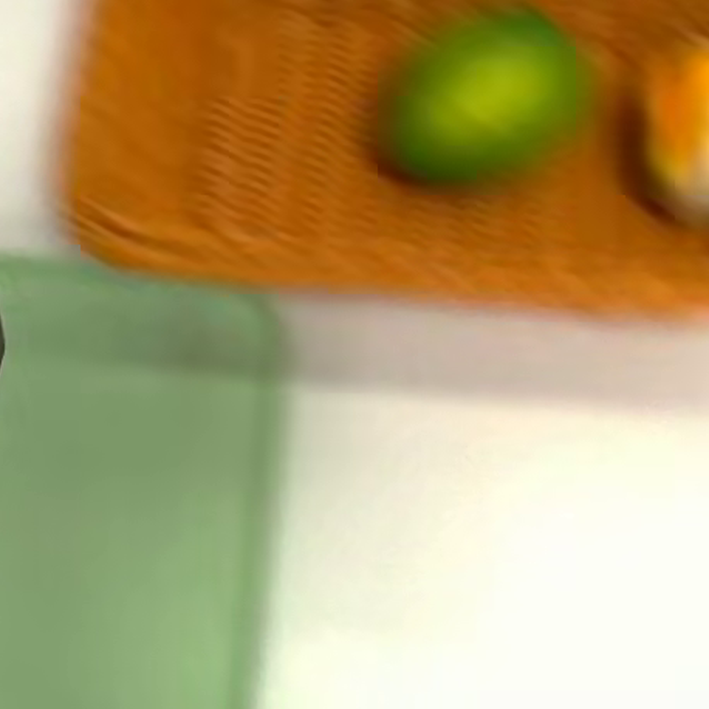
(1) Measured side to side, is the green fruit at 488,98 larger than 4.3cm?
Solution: Yes.
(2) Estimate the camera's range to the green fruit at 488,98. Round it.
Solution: 37cm.
